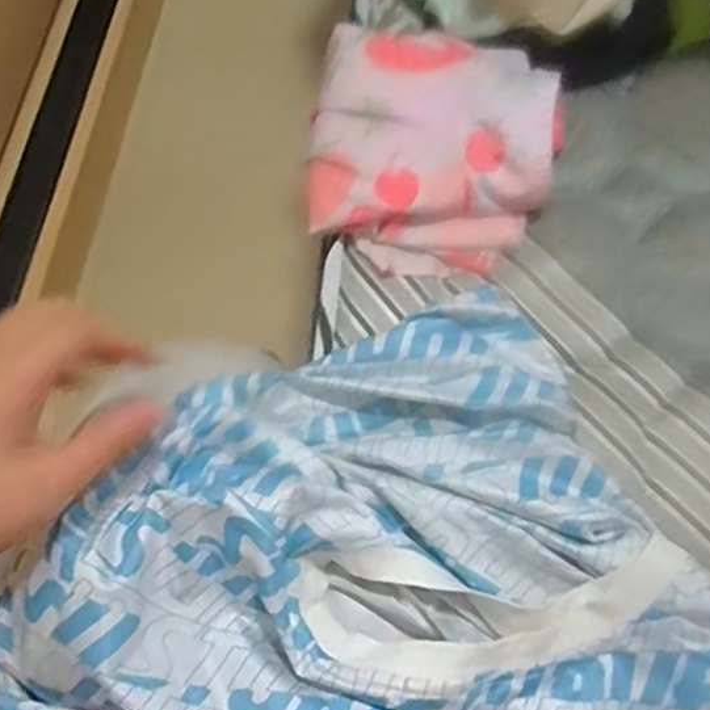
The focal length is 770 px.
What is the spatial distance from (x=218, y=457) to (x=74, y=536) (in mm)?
81

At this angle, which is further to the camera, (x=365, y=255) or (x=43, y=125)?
(x=43, y=125)

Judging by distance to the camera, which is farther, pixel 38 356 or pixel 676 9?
pixel 676 9

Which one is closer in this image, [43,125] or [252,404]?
[252,404]

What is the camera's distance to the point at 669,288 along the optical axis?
0.473 metres

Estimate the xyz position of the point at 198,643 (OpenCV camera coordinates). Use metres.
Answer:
(-0.077, 0.143, 0.386)

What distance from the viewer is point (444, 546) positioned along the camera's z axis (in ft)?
1.279

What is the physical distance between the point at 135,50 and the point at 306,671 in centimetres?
105.7

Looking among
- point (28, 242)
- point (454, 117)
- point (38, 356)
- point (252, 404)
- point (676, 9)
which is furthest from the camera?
point (28, 242)

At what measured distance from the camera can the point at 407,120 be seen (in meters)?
0.490

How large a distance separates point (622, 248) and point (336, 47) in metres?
0.233

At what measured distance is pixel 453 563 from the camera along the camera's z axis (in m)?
0.390

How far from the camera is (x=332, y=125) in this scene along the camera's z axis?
1.638ft

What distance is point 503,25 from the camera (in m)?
0.528

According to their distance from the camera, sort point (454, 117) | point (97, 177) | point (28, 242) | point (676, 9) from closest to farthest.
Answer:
1. point (454, 117)
2. point (676, 9)
3. point (28, 242)
4. point (97, 177)

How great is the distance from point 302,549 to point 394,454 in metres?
0.067

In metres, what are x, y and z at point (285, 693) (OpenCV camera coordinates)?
(-0.033, 0.163, 0.374)

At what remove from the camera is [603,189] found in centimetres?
50.3

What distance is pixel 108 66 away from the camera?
1.101 metres

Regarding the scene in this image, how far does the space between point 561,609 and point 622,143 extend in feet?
1.026

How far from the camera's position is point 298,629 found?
386 mm

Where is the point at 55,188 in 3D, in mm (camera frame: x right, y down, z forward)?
(-390, -218, 1007)

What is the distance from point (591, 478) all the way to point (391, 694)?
0.147 metres
